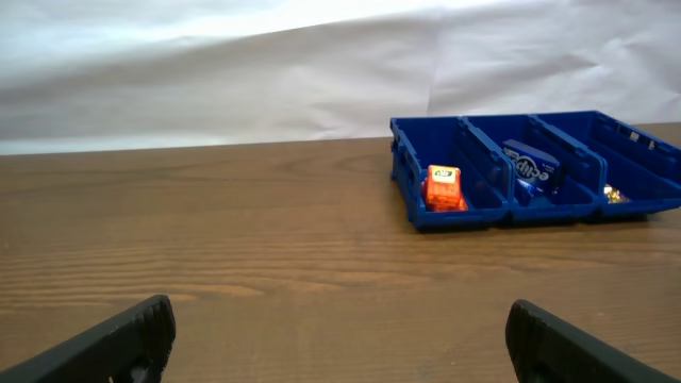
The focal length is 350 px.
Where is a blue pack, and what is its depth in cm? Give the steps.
Location: (537, 165)
Edge pixels: (521, 180), (537, 149)
Size in pixels = √((537 - 521)² + (180 - 149)²) = 35 px
Actual size ≈ 4.2 cm
Depth = focal length × actual size / size in pixels = 350 × 4.2 / 35 = 42.0 cm
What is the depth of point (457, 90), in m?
0.582
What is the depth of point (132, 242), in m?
0.389
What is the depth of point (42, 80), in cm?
53.7
